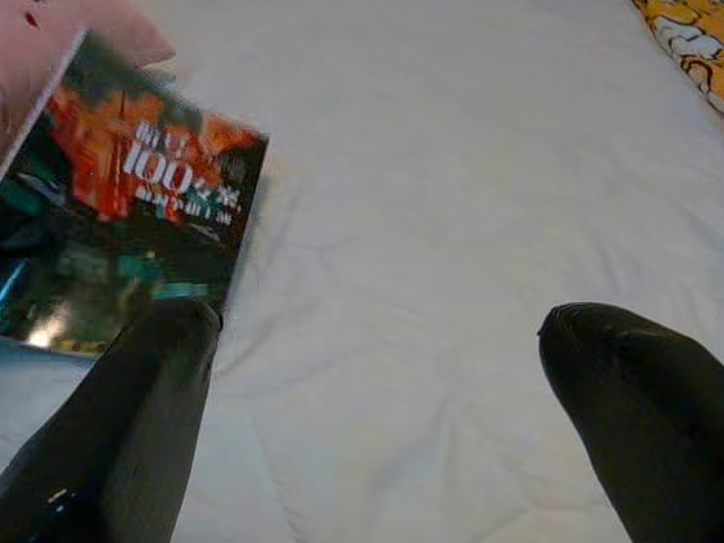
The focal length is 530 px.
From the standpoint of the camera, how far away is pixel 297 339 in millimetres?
316

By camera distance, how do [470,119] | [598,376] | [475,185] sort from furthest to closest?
[470,119], [475,185], [598,376]

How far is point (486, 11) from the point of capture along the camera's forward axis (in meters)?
0.819

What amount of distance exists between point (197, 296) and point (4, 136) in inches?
6.25

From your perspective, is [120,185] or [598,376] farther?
[120,185]

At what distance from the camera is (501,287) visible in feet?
1.215

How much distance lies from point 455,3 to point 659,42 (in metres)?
0.309

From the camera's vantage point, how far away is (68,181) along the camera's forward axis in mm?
300

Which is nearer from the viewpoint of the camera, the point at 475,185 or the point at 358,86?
the point at 475,185

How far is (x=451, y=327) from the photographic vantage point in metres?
0.337

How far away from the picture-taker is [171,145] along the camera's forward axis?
1.138ft

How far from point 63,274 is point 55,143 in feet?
0.252

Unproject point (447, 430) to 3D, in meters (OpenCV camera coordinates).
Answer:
(0.046, 0.085, 0.284)

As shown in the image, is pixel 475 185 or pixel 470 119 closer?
pixel 475 185

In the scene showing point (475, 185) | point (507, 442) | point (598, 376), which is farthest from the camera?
point (475, 185)

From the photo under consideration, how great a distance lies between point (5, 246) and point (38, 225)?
2.0 cm

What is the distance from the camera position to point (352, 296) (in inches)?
13.65

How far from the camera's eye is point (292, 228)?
0.389 meters

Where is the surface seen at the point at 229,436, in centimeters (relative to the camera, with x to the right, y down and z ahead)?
(-6.8, 8.5, 26.7)

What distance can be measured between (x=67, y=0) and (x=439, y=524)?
1.413 ft

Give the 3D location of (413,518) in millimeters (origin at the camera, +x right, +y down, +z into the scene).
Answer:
(24, 118, 251)

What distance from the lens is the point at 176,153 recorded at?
34.7 centimetres

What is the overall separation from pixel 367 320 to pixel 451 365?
5.8 centimetres
